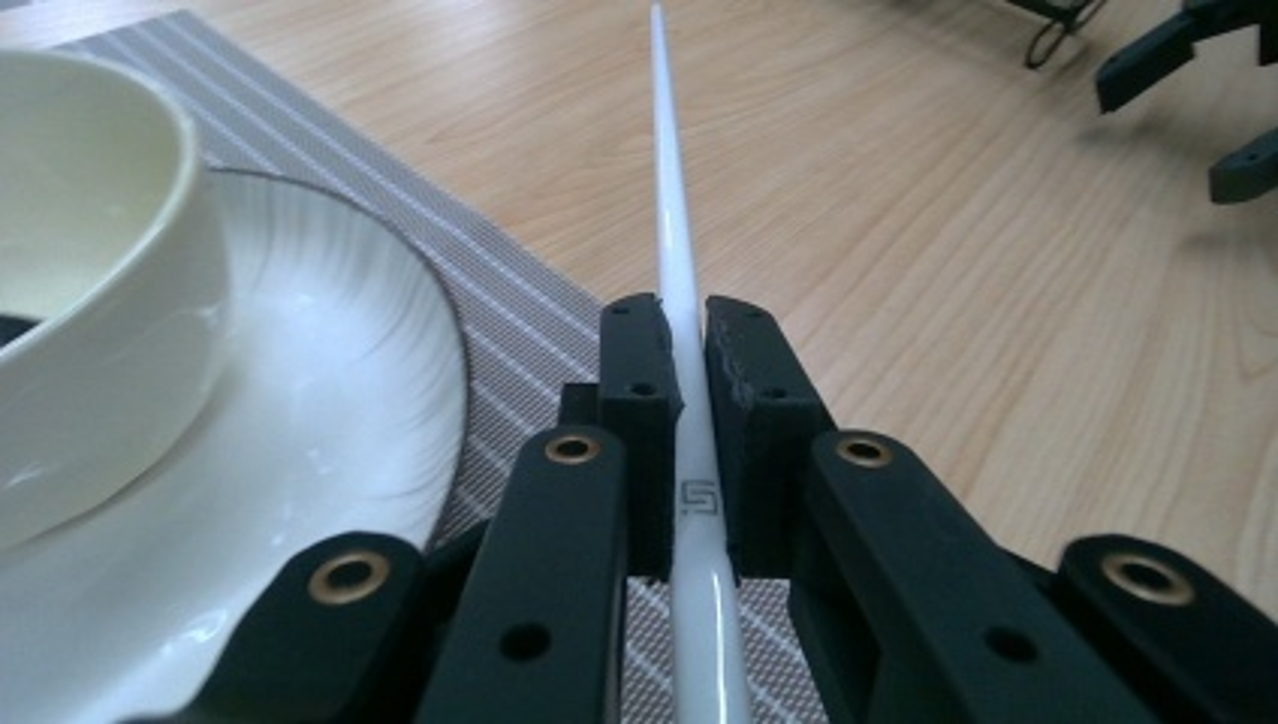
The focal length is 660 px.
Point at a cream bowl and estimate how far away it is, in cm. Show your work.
Position in the image: (103, 134)
Endpoints: (114, 67), (114, 493)
Size in pixels = 493 - 67 = 426 px
True size ≈ 9.5 cm
Distance from the camera = focal length × true size / size in pixels = 660 × 9.5 / 426 = 14.7 cm
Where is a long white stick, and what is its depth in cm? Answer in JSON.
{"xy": [703, 686], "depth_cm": 7.2}
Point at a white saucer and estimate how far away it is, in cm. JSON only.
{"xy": [317, 454], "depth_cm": 16.8}
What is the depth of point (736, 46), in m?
0.338
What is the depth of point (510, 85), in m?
0.296
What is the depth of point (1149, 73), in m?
0.298
